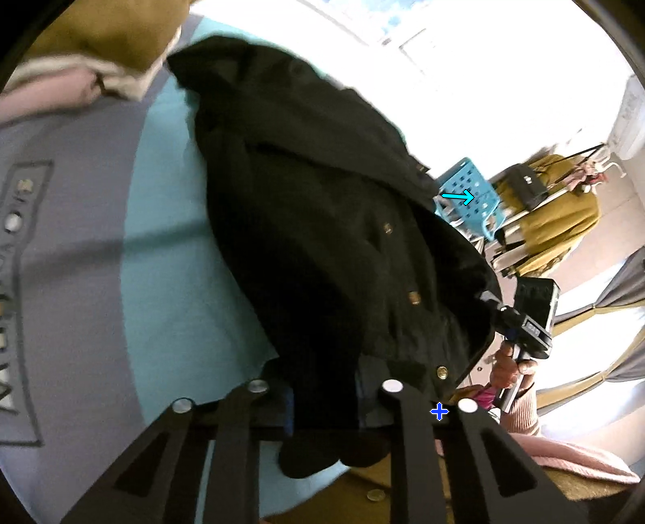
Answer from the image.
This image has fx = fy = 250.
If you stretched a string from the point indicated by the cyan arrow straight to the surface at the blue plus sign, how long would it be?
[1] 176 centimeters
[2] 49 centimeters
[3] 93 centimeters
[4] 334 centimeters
[3] 93 centimeters
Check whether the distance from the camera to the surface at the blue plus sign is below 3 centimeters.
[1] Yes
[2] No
[2] No
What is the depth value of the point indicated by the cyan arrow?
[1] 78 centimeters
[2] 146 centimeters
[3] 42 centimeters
[1] 78 centimeters
